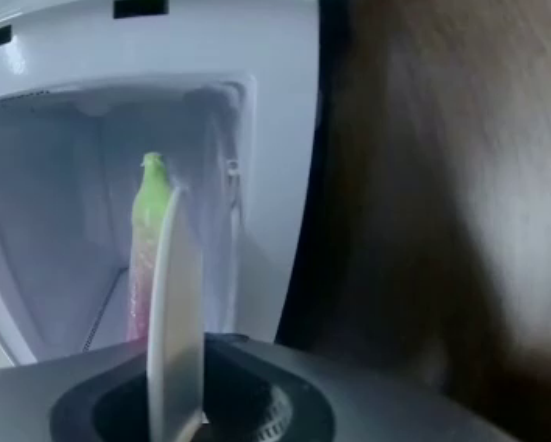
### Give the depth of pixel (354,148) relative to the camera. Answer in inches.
4.5 in.

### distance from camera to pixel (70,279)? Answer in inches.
7.9 in.

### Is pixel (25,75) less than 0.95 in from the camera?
No.

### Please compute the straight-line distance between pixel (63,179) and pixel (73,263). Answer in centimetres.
10.6 cm.

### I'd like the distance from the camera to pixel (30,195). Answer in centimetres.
12.9 cm.

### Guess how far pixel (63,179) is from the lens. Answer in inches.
7.3 in.

